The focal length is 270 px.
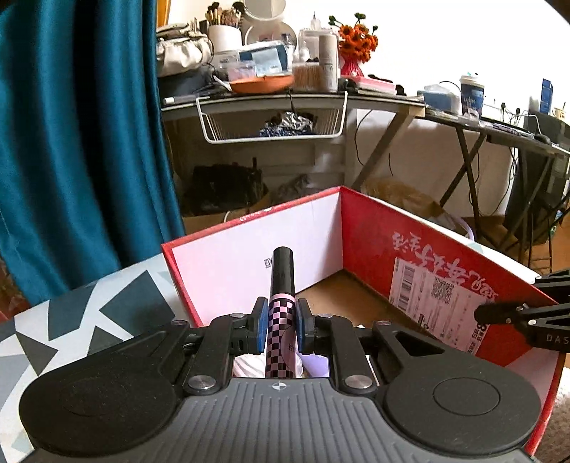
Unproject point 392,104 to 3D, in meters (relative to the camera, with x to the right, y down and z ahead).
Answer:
(0.269, -0.328, 0.540)

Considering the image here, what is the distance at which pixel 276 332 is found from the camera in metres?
0.12

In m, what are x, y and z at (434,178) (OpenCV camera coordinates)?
(0.836, -0.340, 1.245)

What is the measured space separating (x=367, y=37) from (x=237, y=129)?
68.0cm

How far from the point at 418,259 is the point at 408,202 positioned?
3.058 feet

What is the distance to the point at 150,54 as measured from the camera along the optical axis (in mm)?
426

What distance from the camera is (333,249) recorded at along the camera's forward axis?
1.112 feet

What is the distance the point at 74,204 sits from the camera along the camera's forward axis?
317mm

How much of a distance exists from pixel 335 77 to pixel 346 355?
632 mm

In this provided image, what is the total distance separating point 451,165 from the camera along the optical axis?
1.21 meters

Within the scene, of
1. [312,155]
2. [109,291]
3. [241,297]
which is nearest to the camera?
[241,297]

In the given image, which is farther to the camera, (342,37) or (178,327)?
(342,37)

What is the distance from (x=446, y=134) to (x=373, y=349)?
1453 mm

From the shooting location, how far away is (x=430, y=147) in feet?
3.78

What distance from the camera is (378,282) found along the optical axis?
308mm

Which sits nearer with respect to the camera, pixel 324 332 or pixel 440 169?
pixel 324 332

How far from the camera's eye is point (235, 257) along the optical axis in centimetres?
26.6

